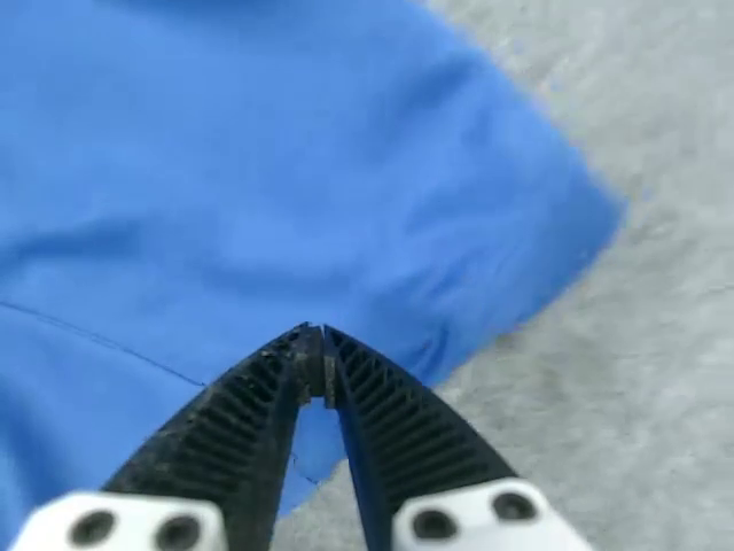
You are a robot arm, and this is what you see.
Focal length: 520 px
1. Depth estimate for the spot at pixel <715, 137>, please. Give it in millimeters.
176 millimeters.
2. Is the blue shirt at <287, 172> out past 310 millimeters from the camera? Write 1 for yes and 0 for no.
0
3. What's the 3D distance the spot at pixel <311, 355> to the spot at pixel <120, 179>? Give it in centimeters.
7.8 centimeters.
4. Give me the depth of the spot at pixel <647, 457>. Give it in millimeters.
199 millimeters.
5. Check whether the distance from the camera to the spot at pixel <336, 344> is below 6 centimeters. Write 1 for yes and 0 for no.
0
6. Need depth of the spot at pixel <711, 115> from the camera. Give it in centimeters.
17.5 centimeters.
